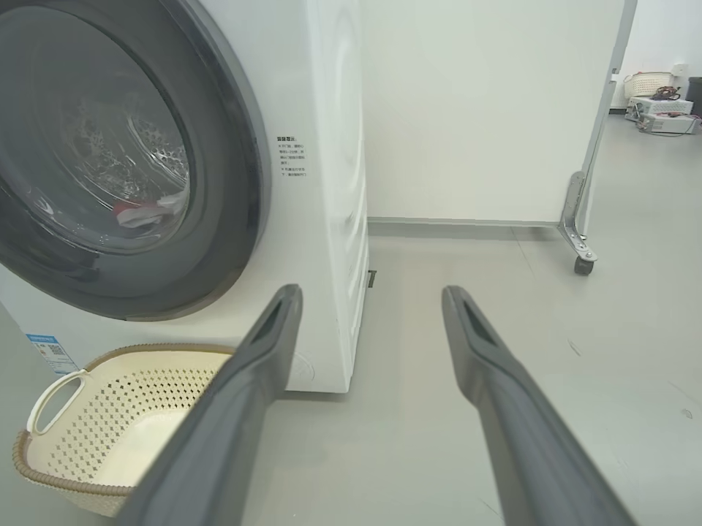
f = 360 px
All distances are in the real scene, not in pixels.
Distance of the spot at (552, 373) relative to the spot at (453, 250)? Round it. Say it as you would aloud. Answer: forty-six centimetres
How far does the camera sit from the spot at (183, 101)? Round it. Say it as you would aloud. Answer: thirty-six centimetres
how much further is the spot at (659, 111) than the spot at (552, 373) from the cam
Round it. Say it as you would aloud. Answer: one hundred forty-six centimetres
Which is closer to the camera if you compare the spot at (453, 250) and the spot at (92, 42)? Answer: the spot at (92, 42)
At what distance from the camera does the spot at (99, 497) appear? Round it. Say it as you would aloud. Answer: thirty-nine centimetres
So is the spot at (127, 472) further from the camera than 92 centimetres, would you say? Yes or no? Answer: no
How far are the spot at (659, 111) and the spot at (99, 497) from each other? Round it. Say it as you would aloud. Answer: three hundred three centimetres
